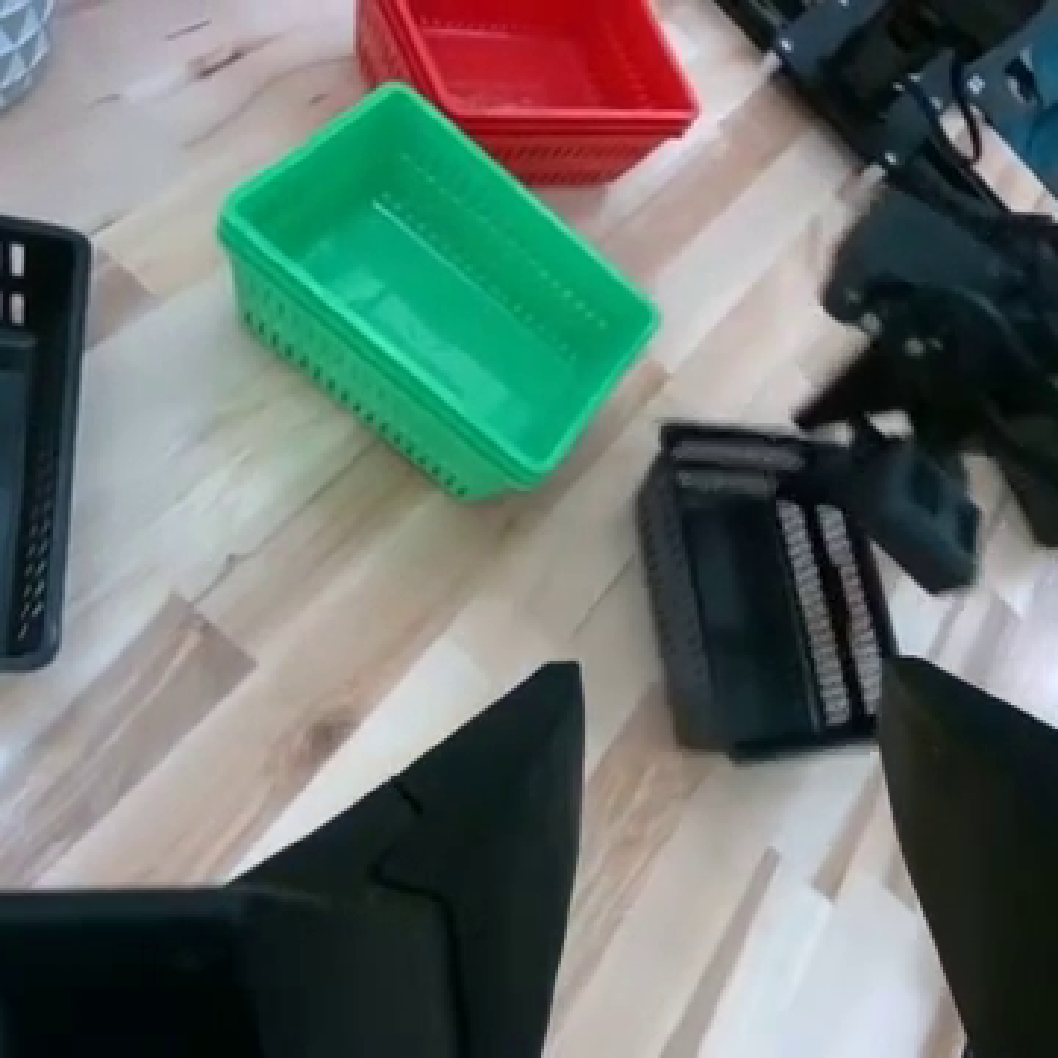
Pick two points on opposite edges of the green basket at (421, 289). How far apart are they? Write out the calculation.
Physical size ≈ 12.4 cm
Edges: (335, 398), (522, 186)
Size in pixels = √((522 − 335)² + (398 − 186)²) = 283 px
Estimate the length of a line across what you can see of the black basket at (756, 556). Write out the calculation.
Physical size ≈ 15.0 cm
Edges: (737, 430), (797, 751)
Size in pixels = √((797 − 737)² + (751 − 430)²) = 327 px
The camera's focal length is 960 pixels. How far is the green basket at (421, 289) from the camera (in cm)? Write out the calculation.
Distance = focal length × physical size ÷ size in pixels = 960 × 12.4 ÷ 283 = 42.1 cm
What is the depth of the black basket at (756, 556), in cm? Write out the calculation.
Distance = focal length × physical size ÷ size in pixels = 960 × 15.0 ÷ 327 = 44.0 cm
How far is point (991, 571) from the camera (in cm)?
60.0
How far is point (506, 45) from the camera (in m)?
0.534
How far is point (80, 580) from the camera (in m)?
0.338
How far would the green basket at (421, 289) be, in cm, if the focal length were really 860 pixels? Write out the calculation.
Distance = focal length × physical size ÷ size in pixels = 860 × 12.4 ÷ 283 = 37.7 cm
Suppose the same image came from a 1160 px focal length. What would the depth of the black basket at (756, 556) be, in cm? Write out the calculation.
Distance = focal length × physical size ÷ size in pixels = 1160 × 15.0 ÷ 327 = 53.2 cm
